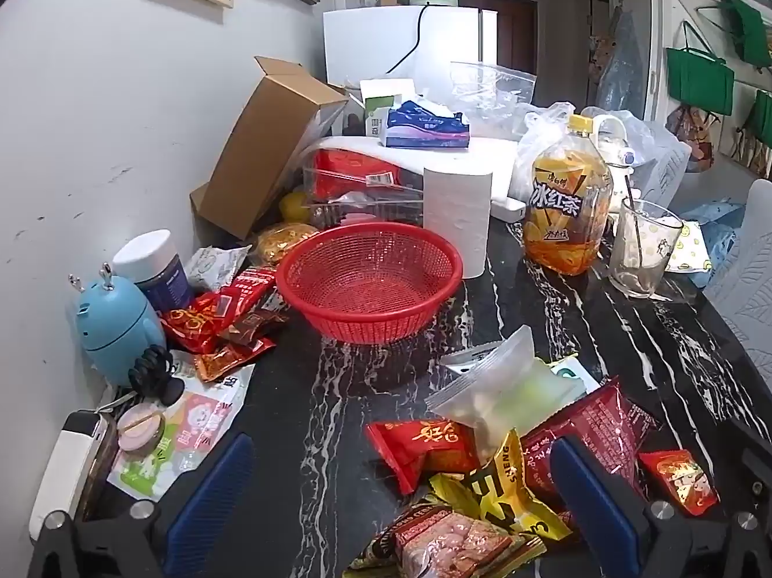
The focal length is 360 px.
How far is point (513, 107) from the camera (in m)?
0.59
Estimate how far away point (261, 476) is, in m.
0.23
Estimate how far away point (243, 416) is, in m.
0.27
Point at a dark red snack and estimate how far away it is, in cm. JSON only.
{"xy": [663, 464], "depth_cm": 20.2}
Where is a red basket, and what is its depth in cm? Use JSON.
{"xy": [372, 282], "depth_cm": 40.7}
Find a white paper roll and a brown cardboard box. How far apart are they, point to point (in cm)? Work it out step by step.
White paper roll: at (456, 201), depth: about 35.0 cm
Brown cardboard box: at (291, 109), depth: about 37.2 cm
Offset in the image plane: about 24.2 cm
Depth offset = 37.2 - 35.0 = 2.2 cm
Distance = sqrt(offset in the image plane^2 + depth offset^2) = sqrt(24.2^2 + 2.2^2) = 24.3 cm
